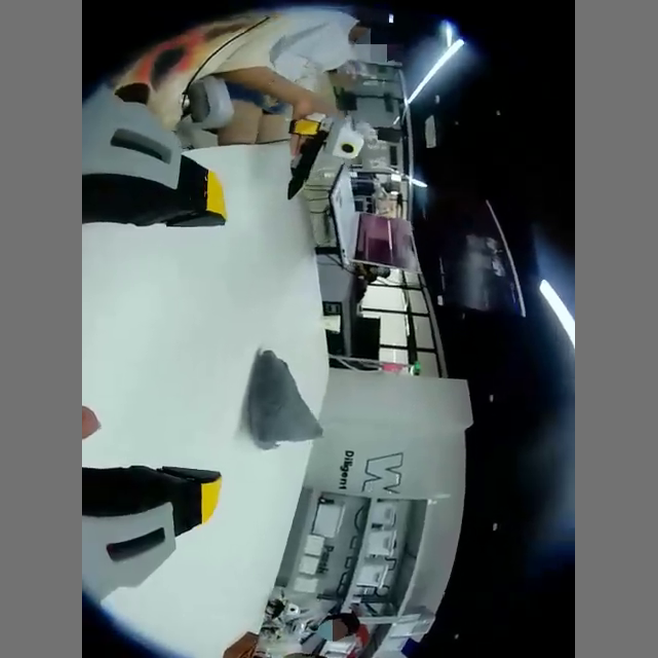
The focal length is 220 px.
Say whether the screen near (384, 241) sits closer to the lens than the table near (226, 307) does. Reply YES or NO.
NO
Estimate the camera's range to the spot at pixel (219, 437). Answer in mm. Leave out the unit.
312
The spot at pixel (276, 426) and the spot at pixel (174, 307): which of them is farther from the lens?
spot at pixel (276, 426)
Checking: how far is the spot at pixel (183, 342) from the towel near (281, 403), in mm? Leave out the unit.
225
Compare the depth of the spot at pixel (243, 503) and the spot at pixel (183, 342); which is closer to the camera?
spot at pixel (183, 342)
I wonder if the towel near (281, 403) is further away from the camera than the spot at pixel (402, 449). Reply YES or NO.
NO
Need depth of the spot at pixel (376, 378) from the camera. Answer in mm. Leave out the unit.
2835
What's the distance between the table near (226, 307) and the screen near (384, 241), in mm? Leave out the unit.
624
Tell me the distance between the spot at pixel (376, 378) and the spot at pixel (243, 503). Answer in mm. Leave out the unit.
2640
